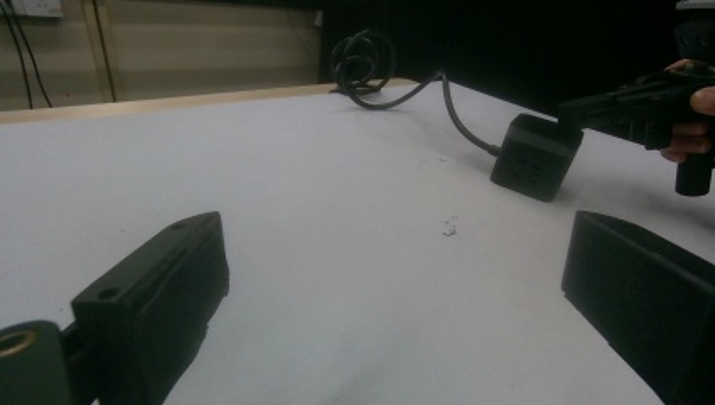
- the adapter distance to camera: 0.313 metres
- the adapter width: 0.057 metres
